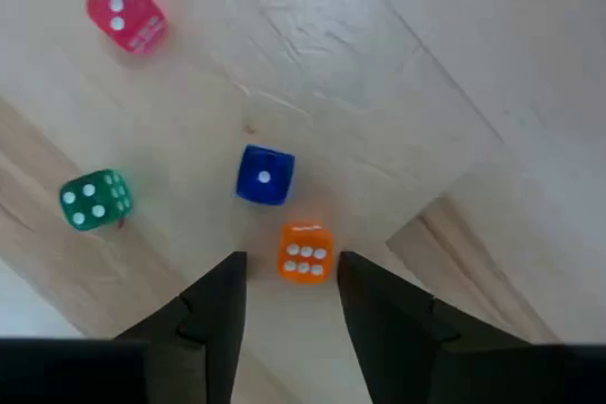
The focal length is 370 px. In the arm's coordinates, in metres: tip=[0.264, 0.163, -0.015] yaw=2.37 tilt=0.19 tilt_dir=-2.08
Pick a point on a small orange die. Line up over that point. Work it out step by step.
Small orange die: at (305, 251)
Going straight down, the gripper lands at: (295, 264)
Offset right in the image ~ 0.002 m
Offset up in the image ~ 0.008 m
Image right, in the arm's axes = (cos(yaw), sin(yaw)) = (cos(2.37), sin(2.37)) = (-0.717, 0.697)
Image up, in the arm's axes = (-sin(yaw), cos(yaw)) = (-0.697, -0.717)
Move = offset right * image right + offset up * image up = 0.002 * (-0.717, 0.697) + 0.008 * (-0.697, -0.717) = (-0.007, -0.004) m
Target = tip + move = (0.264, 0.163) + (-0.007, -0.004) = (0.257, 0.159) m
Length of the move = sqrt((-0.007)**2 + (-0.004)**2) = 0.008 m
Already lined up (within 0.02 m)? 0.008 < 0.02, so yes
